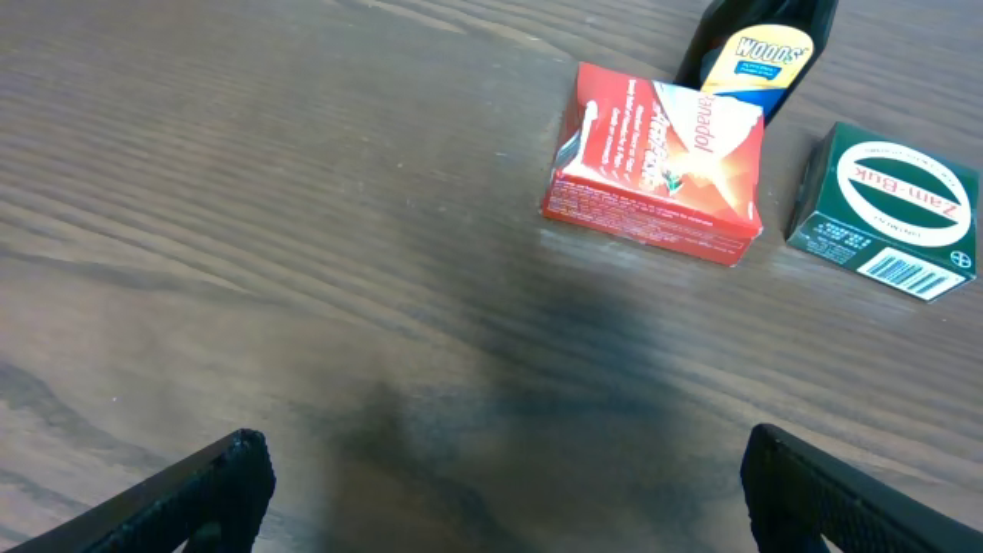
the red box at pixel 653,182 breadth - 3.2 inches
